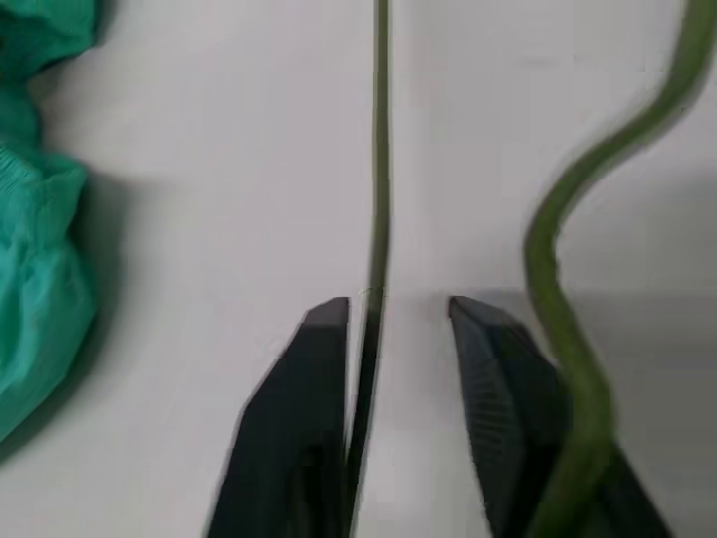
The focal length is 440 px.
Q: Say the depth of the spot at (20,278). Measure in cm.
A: 17.5 cm
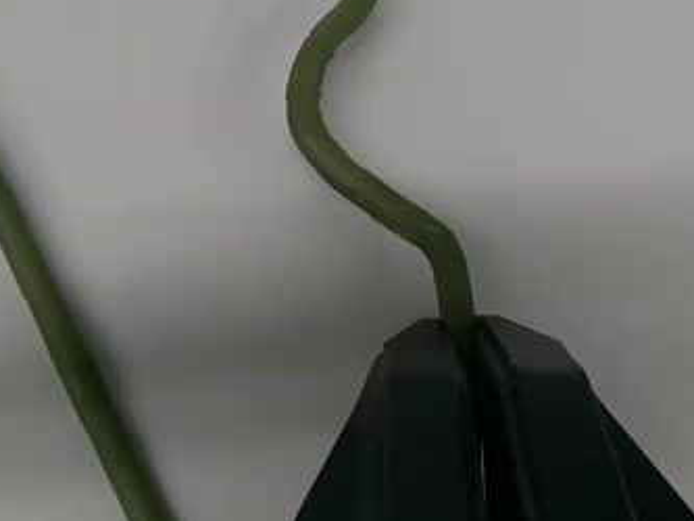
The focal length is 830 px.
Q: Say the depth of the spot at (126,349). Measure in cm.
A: 9.8 cm
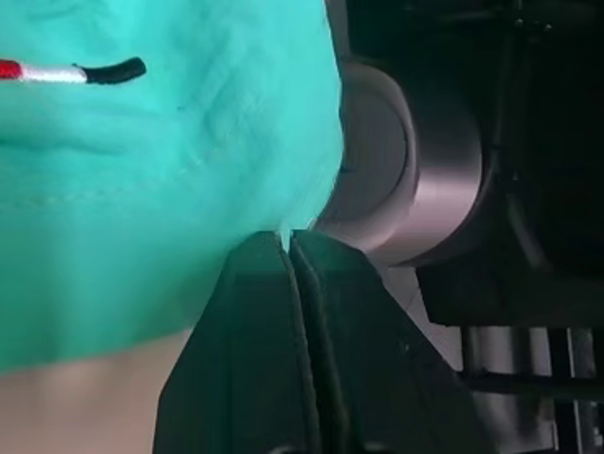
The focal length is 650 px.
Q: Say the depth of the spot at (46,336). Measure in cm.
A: 8.6 cm
